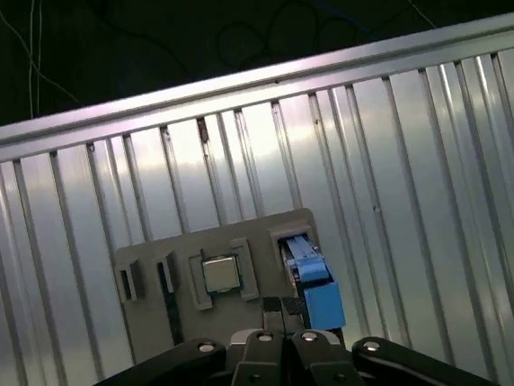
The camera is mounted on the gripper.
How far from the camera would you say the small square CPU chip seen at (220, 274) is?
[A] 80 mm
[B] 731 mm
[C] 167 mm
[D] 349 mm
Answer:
D
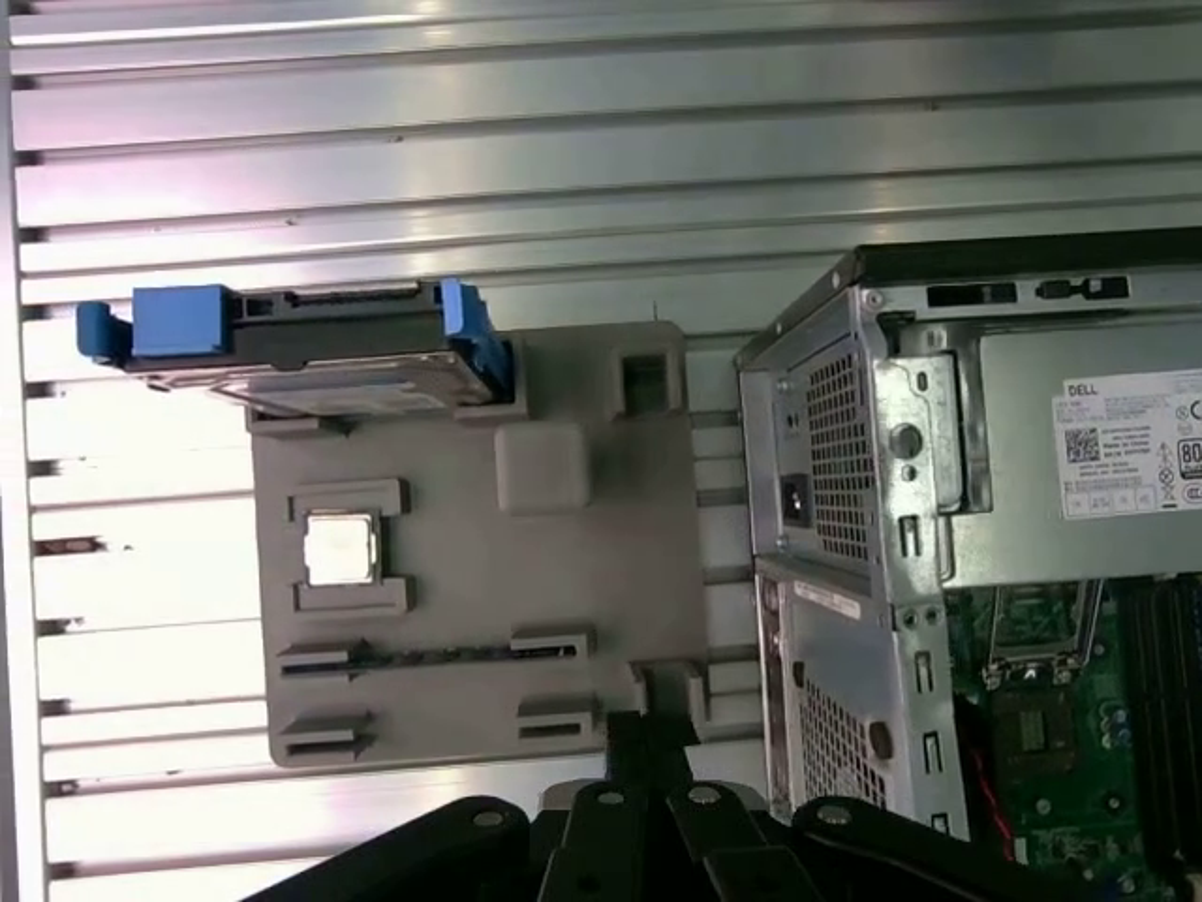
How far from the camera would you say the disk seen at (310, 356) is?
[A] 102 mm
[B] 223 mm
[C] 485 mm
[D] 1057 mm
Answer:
B
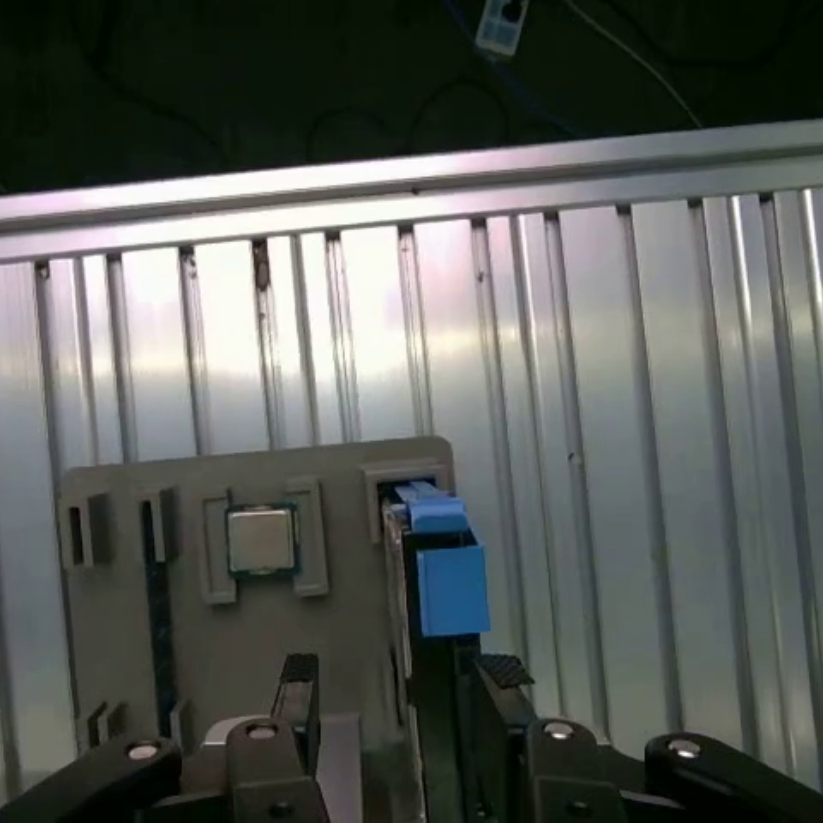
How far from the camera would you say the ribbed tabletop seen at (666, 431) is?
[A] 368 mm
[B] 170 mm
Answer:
A
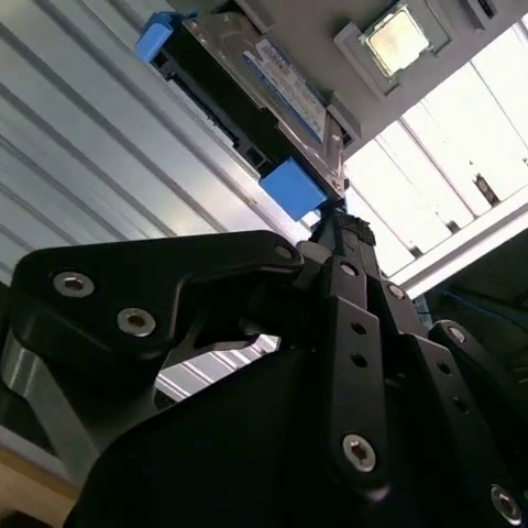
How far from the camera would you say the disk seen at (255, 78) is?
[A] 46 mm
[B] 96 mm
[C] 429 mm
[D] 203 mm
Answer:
D
